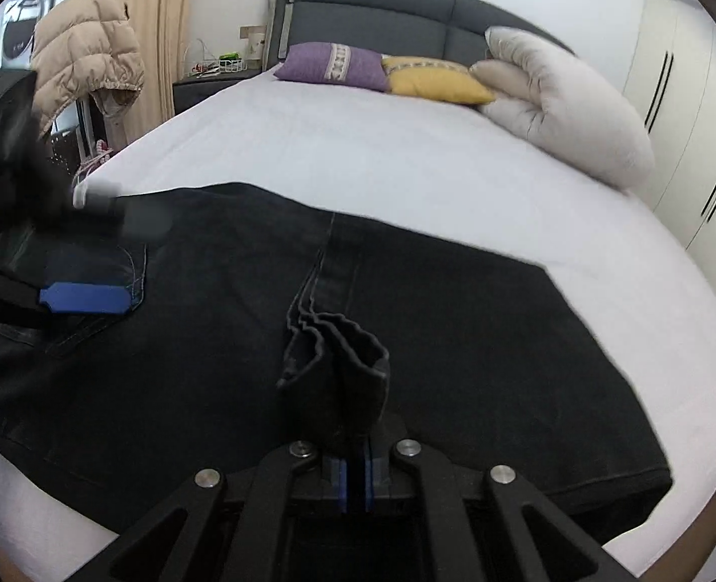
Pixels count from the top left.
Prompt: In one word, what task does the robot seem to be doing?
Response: Folding

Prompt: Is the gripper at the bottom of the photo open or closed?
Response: Closed, pinching fabric

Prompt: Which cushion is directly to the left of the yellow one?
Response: The purple one

Prompt: From the camera's viewpoint, is the surface at column 406, row 493 closer in than the rolled beige duvet at pixel column 565, row 105? Reply YES or NO.
Response: YES

